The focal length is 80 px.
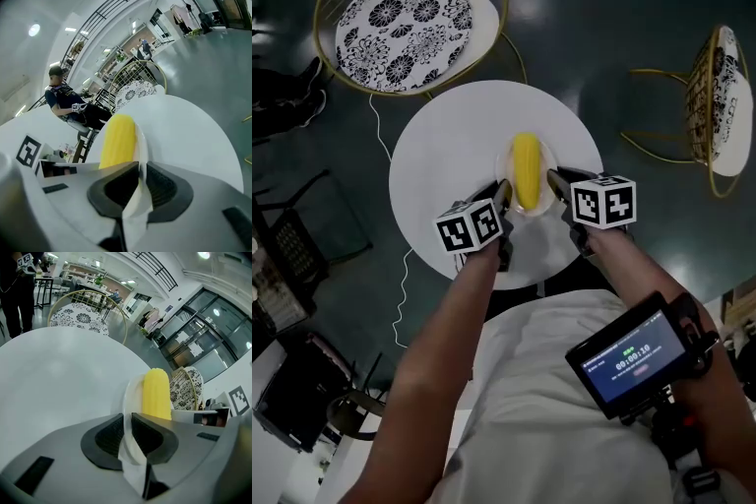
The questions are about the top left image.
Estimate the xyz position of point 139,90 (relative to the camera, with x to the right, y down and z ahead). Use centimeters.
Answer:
(10.1, -30.4, 64.2)

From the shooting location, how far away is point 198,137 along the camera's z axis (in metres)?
0.08

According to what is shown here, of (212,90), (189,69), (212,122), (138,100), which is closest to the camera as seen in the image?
(212,122)

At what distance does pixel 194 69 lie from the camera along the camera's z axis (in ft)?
3.04

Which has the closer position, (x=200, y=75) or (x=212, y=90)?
(x=212, y=90)

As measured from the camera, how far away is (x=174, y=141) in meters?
0.11

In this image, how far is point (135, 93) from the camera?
2.168 ft

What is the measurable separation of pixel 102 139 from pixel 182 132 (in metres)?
0.31

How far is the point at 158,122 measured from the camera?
0.15 metres

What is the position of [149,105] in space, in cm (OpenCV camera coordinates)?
(6.0, -5.5, 19.9)

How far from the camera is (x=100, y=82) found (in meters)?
4.34

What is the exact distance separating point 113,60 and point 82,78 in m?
2.02

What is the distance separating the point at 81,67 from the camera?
365.5 cm

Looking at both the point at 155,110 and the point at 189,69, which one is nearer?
the point at 155,110

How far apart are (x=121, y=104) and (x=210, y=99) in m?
0.98

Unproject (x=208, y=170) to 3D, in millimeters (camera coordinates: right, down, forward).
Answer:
(89, 53, 55)

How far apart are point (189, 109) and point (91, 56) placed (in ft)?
16.92

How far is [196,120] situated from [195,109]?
20mm

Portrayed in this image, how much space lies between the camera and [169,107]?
5.61 inches

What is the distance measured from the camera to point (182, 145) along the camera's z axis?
0.10m

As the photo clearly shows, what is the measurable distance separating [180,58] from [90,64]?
4280 millimetres

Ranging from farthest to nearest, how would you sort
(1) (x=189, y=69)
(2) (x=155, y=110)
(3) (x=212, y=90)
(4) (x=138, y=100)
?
(1) (x=189, y=69) > (3) (x=212, y=90) > (4) (x=138, y=100) > (2) (x=155, y=110)

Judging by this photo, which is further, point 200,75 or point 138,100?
point 200,75
